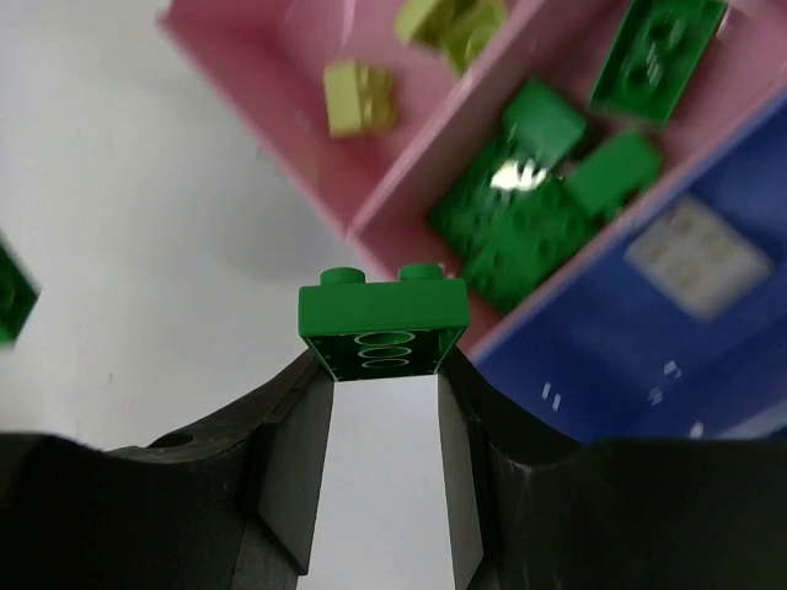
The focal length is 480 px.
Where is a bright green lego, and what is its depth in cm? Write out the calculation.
Position in the image: (370, 331)
Endpoints: (299, 326), (468, 318)
Span in the image = sqrt((468 - 299)**2 + (326 - 318)**2) = 169 px
True span ~ 3.1 cm
Depth = focal length * true span / span in the image = 480 * 3.1 / 169 = 8.8 cm
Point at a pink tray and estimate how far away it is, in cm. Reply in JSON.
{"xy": [263, 49], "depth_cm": 28.2}
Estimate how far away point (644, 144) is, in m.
0.181
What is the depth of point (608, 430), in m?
0.225
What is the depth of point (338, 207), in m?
0.213
